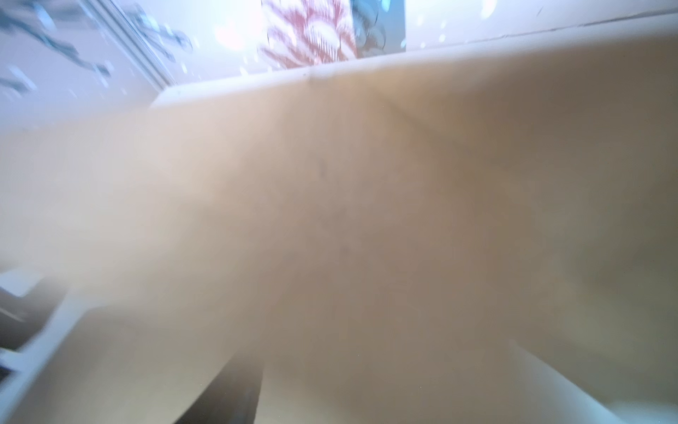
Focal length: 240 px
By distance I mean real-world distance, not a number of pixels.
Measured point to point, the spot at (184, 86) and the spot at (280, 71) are 28 cm apart.
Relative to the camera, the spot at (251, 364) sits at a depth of 8 cm.
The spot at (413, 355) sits 9 cm from the camera.
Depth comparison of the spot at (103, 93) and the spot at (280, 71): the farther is the spot at (103, 93).
